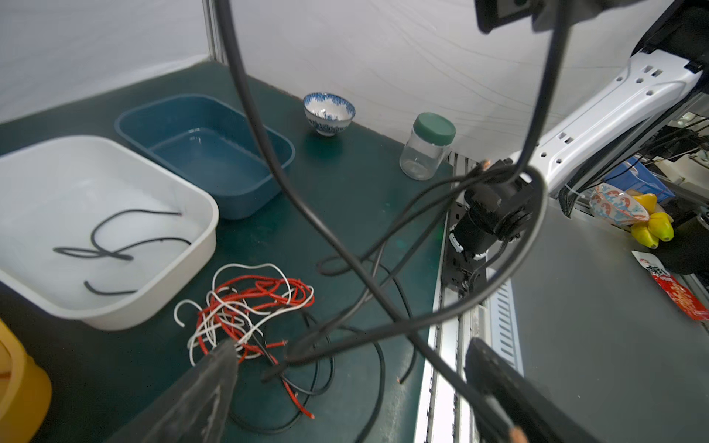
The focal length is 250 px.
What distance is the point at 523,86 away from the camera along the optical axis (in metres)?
0.527

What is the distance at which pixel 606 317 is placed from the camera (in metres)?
0.415

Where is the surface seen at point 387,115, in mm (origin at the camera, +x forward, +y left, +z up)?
(668, -101, 247)

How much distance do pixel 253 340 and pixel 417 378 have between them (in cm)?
19.4

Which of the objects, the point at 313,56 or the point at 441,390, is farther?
the point at 313,56

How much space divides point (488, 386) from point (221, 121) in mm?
529

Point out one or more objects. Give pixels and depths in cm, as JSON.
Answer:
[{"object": "bowl", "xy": [329, 124], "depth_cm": 52.6}, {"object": "blue tub", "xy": [207, 111], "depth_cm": 46.2}, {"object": "jar lid", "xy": [437, 128], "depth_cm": 47.3}]

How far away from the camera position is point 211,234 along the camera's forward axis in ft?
0.934

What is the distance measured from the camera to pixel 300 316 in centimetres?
30.6

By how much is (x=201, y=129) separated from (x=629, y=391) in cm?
78.3

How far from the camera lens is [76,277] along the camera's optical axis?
0.898 feet

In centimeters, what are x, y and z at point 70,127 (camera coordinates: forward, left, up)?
(42.0, 47.4, 13.7)

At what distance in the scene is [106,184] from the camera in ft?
1.154

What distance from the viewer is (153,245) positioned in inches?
12.51

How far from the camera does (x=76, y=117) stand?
0.436 metres

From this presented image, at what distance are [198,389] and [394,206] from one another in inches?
16.99

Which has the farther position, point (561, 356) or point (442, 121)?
point (442, 121)

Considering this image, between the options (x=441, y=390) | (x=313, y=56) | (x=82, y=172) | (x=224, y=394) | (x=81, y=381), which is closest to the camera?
(x=224, y=394)
